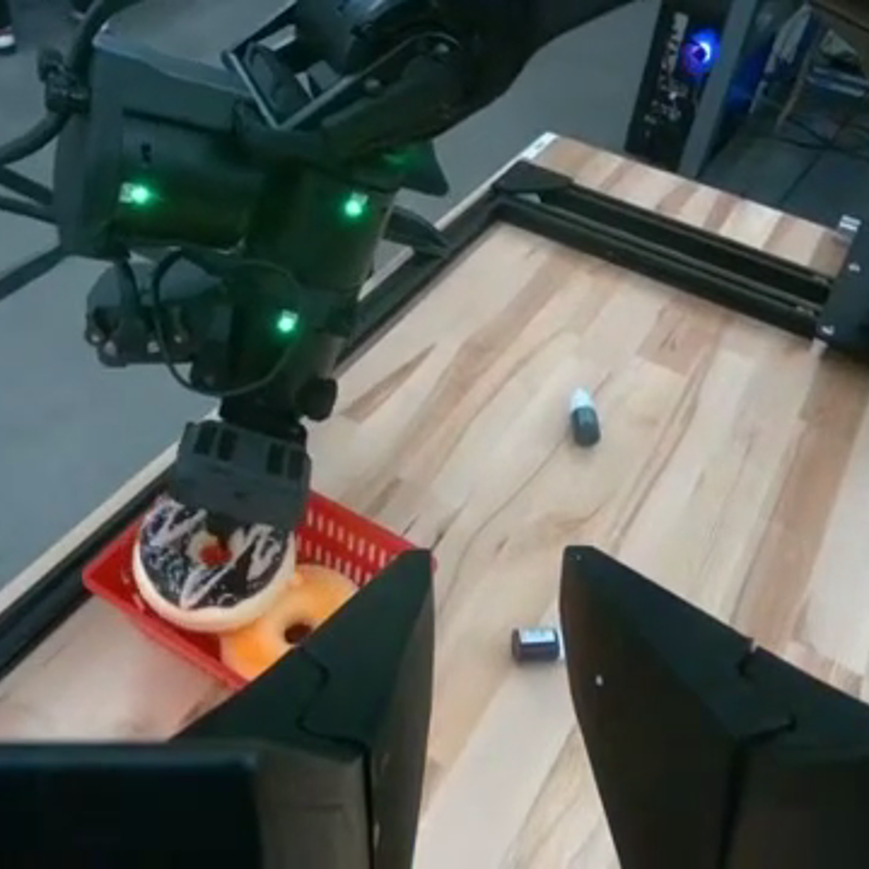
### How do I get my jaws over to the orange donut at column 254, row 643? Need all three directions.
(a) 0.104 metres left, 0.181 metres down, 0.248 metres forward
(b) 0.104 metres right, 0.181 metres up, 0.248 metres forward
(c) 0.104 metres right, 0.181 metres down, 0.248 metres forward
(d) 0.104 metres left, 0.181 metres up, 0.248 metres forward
a

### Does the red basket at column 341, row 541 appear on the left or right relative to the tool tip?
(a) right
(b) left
b

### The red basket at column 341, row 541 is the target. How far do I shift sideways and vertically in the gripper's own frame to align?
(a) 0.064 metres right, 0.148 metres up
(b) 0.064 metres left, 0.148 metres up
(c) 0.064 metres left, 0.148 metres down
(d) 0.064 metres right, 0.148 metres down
c

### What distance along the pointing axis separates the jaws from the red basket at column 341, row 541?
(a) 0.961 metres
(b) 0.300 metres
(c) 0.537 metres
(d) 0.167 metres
b

